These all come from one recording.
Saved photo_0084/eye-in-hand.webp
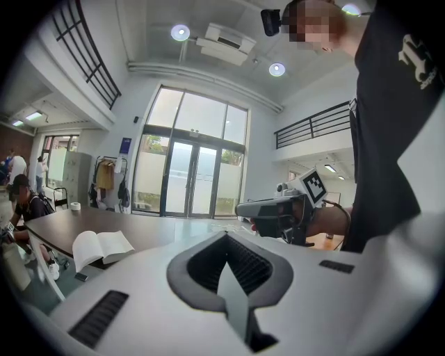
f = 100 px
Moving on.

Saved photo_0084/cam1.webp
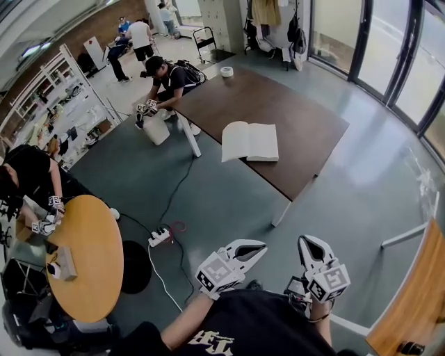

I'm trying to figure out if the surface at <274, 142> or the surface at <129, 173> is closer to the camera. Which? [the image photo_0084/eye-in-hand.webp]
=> The surface at <129, 173>
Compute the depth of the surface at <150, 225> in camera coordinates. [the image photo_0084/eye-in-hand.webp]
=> 0.80 m
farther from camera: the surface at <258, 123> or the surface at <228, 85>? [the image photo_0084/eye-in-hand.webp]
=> The surface at <258, 123>
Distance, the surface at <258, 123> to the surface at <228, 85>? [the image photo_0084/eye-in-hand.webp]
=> 1.84 m
